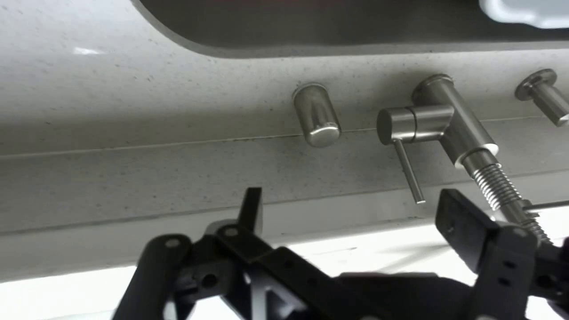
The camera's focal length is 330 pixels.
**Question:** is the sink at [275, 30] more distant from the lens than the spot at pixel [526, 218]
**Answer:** yes

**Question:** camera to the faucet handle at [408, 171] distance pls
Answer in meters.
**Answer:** 0.356 meters

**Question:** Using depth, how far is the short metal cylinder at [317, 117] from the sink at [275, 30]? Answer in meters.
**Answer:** 0.113 meters

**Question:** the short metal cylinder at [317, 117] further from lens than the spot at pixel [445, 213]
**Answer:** yes

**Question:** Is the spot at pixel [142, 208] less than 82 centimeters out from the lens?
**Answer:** yes

